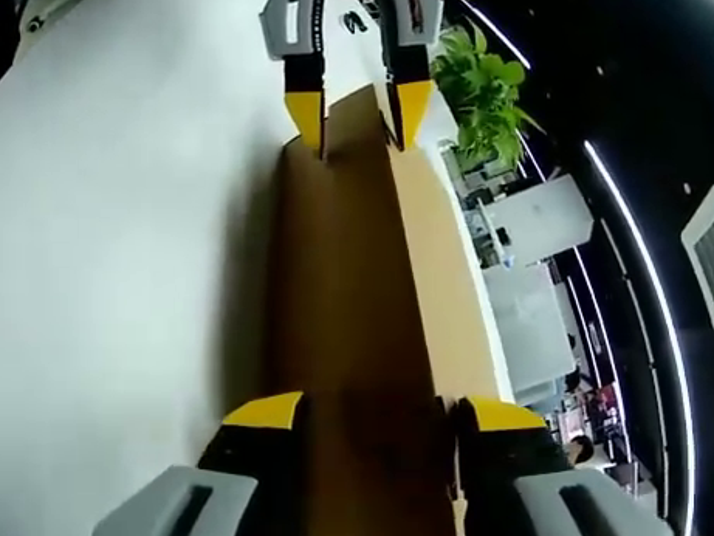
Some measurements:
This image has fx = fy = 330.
Could you estimate how far point 621,116 is from the camera in inches? Roughly is fine. Spell it out.
=> ninety-one inches
Point 417,285 is how far from the camera in inches? Roughly is fine. Spell it out.
=> five inches
What depth would a depth sensor at the camera report for point 161,157 in inches? Roughly is fine. Spell it out.
=> six inches
Give me the depth of point 501,180. In inches, please. Roughly is fine. Spell it out.
=> two hundred one inches
Is point 287,144 more in the foreground than point 270,405? Reply YES or NO.
=> NO
Please tell me the depth of point 409,112 as seen from the camera. In inches, please. Roughly is fine. Spell it out.
=> seven inches
Find the real distance, not the image one, between point 417,285 and point 501,180. In inches, please. Roughly is fine. Spell it out.
=> two hundred twenty-six inches
